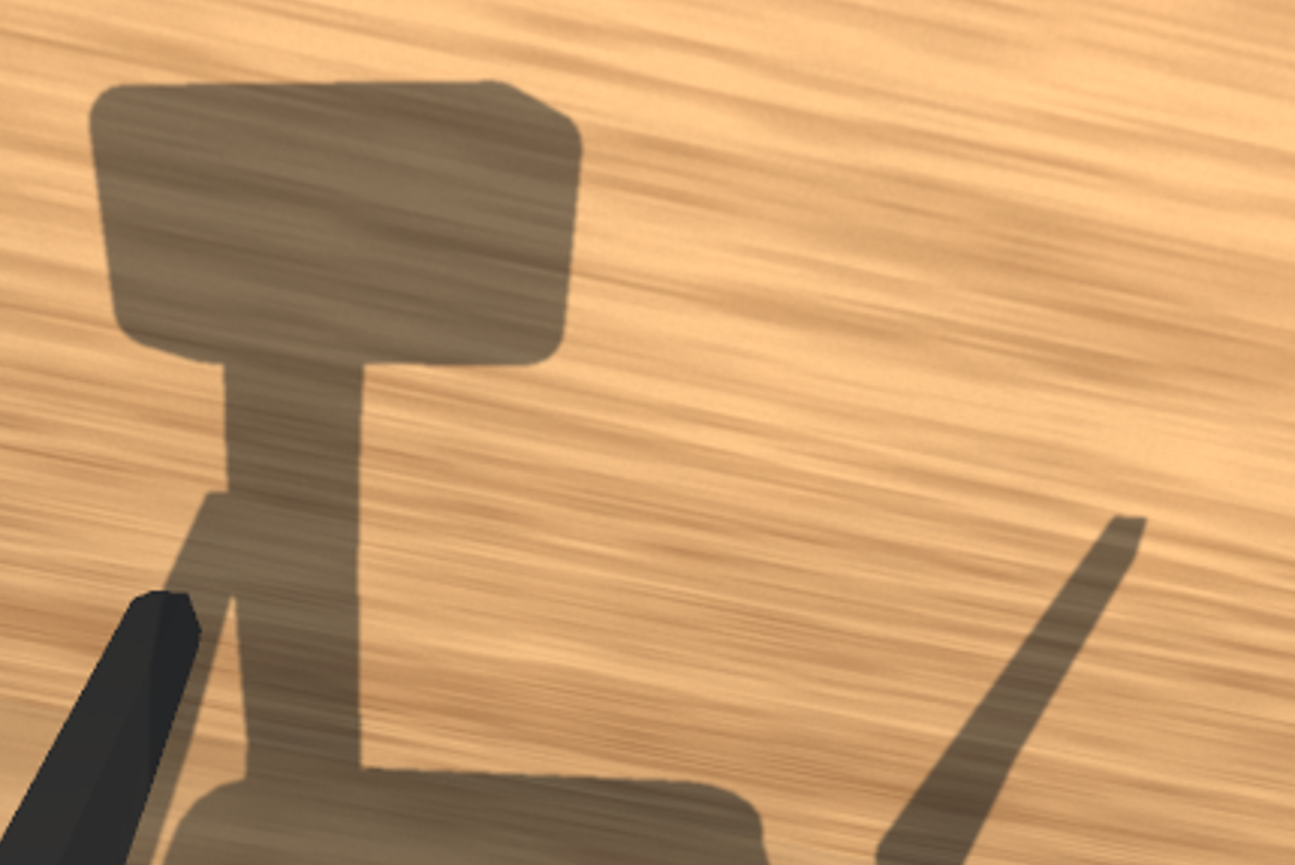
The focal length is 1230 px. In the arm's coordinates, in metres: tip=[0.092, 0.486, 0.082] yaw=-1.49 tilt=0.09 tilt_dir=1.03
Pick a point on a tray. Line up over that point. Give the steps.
Tray: pixel (688, 354)
Where the gripper would land: (782, 355)
Offset right in the image ≈ -0.012 m
Offset up in the image ≈ -0.001 m
Image right, in the arm's axes = (cos(yaw), sin(yaw)) = (cos(-1.49), sin(-1.49)) = (0.081, -0.997)
Image up, in the arm's axes = (-sin(yaw), cos(yaw)) = (0.997, 0.081)
Move = offset right · image right + offset up · image up = -0.012 · (0.081, -0.997) + (-0.001) · (0.997, 0.081) = (-0.002, 0.012) m
Goal = tip + move = (0.092, 0.486) + (-0.002, 0.012) = (0.090, 0.498) m
Distance to move = √((-0.002)² + 0.012²) = 0.012 m
Lined up before the move (within 0.02 m)? 0.012 < 0.02, so yes
